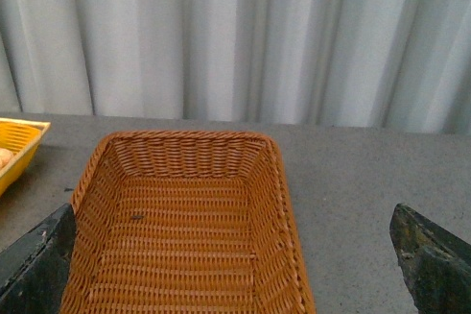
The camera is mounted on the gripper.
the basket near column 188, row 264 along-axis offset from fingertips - 204 mm.
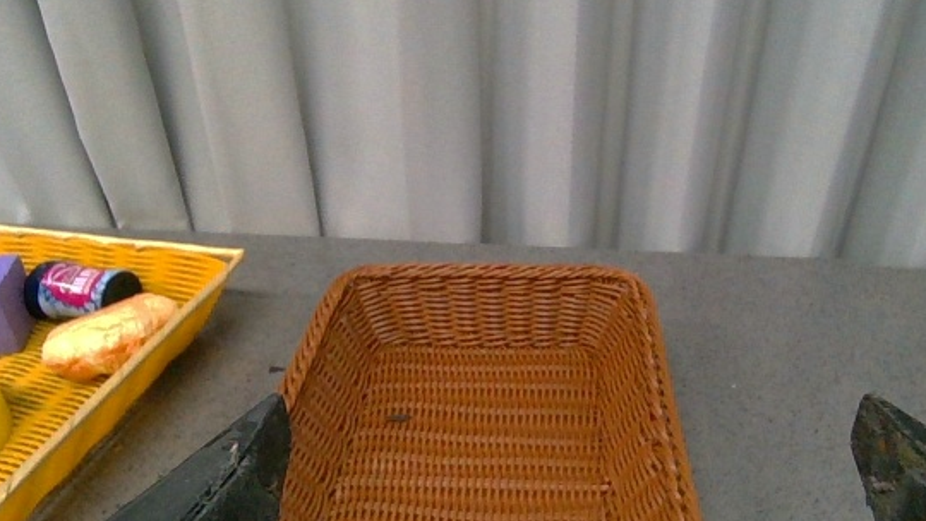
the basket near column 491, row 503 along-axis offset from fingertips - 204 mm.
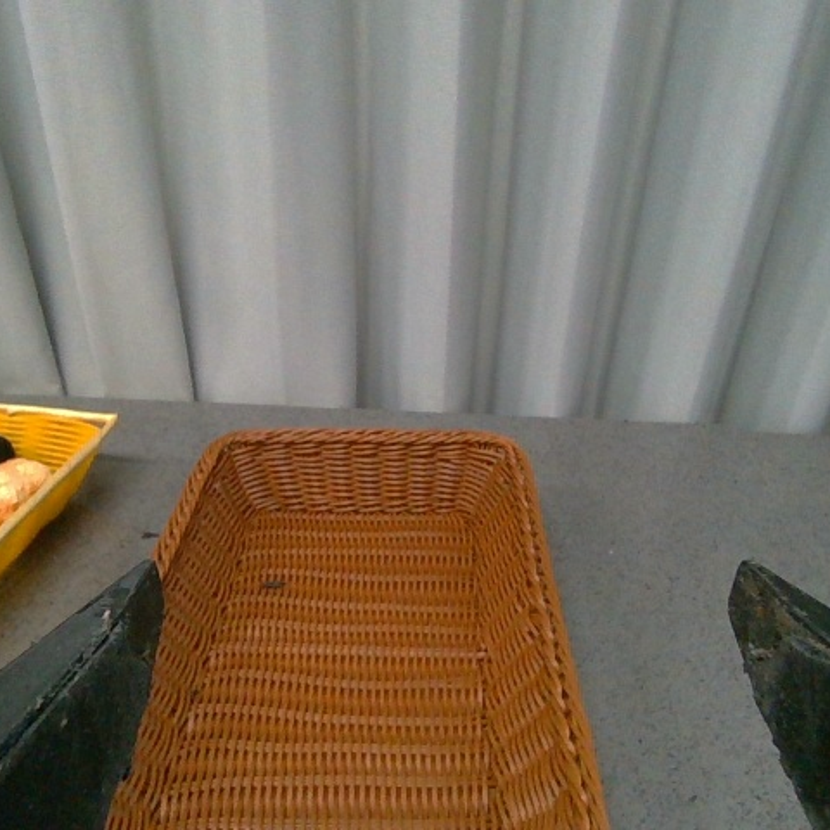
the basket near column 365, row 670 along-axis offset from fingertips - 204 mm.
